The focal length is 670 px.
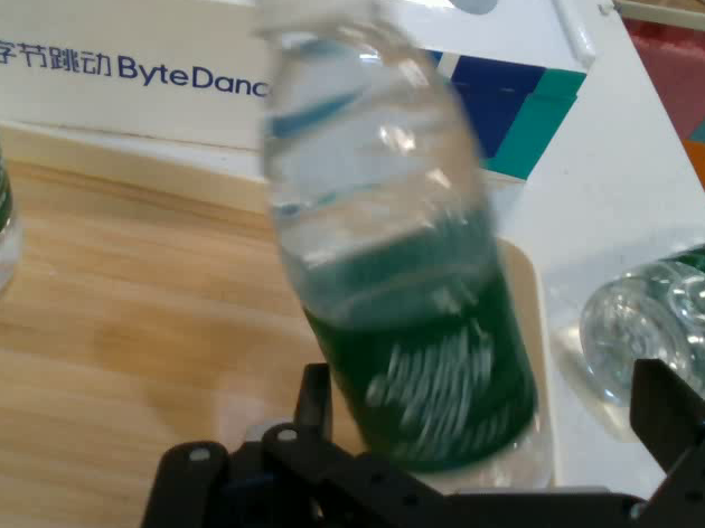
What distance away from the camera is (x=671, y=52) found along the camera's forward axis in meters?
0.955

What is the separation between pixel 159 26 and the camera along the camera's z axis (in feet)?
0.920

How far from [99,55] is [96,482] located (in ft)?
0.577

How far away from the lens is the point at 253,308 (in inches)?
10.98

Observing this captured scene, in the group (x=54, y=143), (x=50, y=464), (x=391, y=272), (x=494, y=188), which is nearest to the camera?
(x=391, y=272)

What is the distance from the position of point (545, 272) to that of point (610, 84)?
0.591 ft

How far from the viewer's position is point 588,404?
28.6cm

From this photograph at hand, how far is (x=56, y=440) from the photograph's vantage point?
23.3 cm

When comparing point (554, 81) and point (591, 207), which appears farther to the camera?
point (591, 207)

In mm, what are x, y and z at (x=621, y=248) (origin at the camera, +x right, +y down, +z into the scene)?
(137, -8, 346)

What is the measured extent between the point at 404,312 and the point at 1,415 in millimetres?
156

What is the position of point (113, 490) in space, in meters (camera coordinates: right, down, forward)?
(-0.079, 0.076, 0.228)

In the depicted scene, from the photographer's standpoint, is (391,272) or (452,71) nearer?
(391,272)

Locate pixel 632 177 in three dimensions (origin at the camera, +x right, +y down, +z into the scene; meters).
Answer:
(0.158, -0.049, 0.383)

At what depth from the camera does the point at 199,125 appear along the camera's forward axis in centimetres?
32.3

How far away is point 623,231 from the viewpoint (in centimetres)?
35.4

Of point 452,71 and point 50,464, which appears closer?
point 50,464

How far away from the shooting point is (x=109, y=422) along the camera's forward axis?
240 mm

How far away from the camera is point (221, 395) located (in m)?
0.254

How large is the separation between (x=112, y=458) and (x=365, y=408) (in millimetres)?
108

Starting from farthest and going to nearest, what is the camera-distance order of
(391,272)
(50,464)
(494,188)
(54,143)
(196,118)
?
(494,188) > (196,118) > (54,143) > (50,464) > (391,272)

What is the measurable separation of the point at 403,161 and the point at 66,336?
158 millimetres

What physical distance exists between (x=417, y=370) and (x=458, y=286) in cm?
2.3
